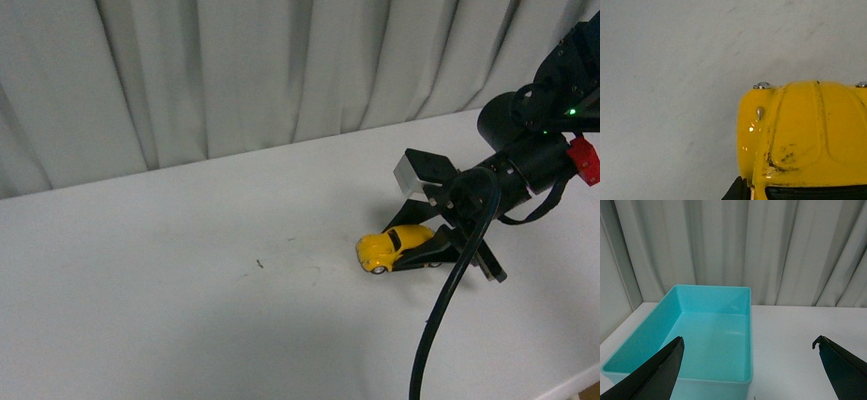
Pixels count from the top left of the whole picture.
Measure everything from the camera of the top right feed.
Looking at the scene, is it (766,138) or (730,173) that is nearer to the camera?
(766,138)

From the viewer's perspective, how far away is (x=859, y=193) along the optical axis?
81mm

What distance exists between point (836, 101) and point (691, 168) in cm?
5.1

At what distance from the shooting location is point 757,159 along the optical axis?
0.296ft

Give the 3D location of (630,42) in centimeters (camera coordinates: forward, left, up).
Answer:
(13.1, 3.6, 2.1)

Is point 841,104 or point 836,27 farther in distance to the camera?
point 836,27

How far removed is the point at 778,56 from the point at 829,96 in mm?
38

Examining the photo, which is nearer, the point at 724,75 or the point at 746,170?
the point at 746,170

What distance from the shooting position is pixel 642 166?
0.116 m

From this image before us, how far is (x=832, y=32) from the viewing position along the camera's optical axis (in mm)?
132

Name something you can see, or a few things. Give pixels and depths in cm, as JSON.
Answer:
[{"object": "toy", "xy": [821, 193], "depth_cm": 8.1}]

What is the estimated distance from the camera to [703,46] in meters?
0.130

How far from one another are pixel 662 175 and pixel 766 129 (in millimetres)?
41

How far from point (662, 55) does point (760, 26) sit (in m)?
0.037

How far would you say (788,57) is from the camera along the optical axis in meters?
0.129

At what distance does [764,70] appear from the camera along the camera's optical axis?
12.7cm

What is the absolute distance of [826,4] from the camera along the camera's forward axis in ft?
0.447

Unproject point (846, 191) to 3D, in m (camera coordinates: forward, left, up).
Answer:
(0.081, -0.027, -0.022)
